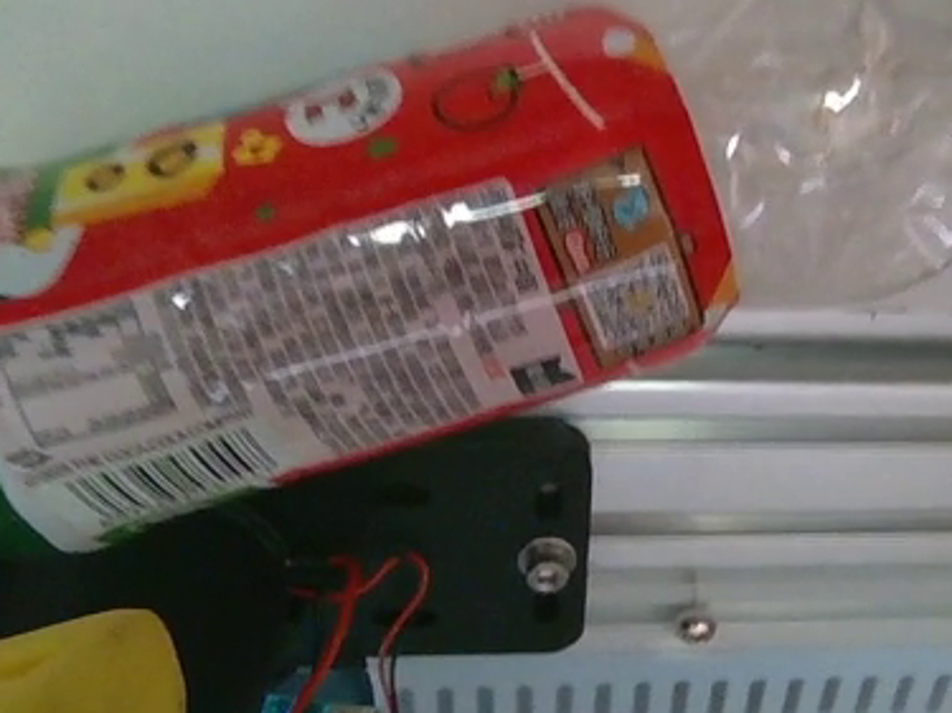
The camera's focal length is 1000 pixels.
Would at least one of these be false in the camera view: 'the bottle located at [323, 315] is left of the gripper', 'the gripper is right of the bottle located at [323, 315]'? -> no
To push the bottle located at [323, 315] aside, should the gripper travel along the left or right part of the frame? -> left
